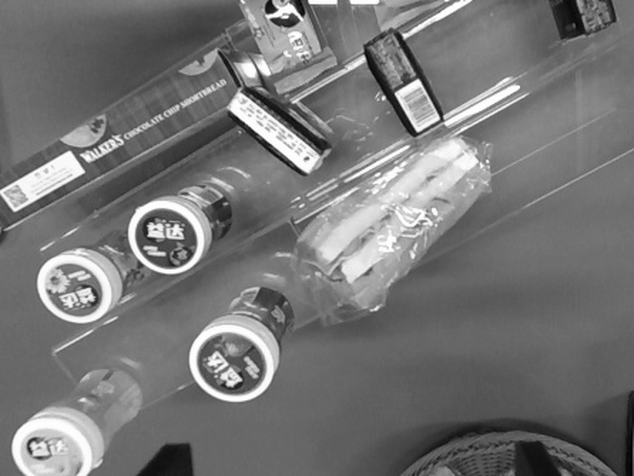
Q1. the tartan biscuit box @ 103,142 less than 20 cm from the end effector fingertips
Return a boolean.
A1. false

